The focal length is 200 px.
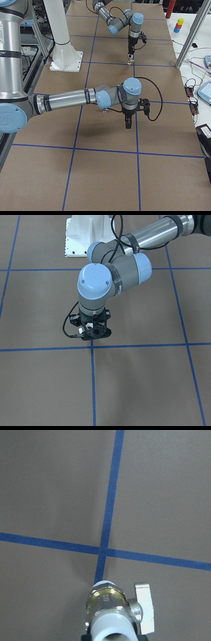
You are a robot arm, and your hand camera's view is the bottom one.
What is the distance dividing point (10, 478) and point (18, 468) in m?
0.016

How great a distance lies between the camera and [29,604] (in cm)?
25.1

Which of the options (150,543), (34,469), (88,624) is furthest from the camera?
(150,543)

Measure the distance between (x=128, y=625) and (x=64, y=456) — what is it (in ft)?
0.634

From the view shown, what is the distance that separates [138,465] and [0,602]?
0.237 metres

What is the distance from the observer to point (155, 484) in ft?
0.825

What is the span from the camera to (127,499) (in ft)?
0.820

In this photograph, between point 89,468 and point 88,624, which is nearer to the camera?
point 88,624

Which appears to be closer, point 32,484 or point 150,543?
point 32,484

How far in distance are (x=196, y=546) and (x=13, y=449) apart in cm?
25.2

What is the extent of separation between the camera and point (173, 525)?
0.259m

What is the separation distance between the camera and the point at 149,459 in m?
0.248

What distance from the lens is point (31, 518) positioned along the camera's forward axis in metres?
0.241

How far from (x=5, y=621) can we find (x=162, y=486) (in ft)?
0.843

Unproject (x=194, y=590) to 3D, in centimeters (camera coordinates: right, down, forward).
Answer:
(11.6, 7.2, 26.9)

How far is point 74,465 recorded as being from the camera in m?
0.240

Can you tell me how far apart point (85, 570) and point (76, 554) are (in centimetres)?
2.4

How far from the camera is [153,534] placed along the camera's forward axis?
257mm

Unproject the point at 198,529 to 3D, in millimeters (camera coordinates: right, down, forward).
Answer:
(118, -8, 262)

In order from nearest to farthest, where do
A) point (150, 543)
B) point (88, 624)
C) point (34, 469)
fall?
point (88, 624), point (34, 469), point (150, 543)

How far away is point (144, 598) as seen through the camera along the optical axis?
0.181 metres

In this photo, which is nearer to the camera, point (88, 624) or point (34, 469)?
point (88, 624)

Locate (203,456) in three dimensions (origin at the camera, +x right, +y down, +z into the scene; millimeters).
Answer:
(120, -97, 253)
